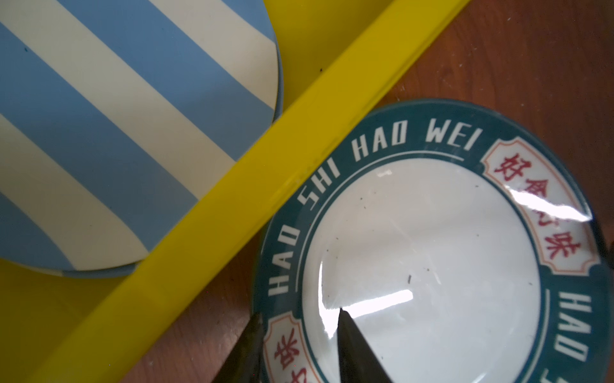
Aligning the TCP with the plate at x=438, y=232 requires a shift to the right.
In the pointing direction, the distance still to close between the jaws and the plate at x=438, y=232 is 5.0 cm.
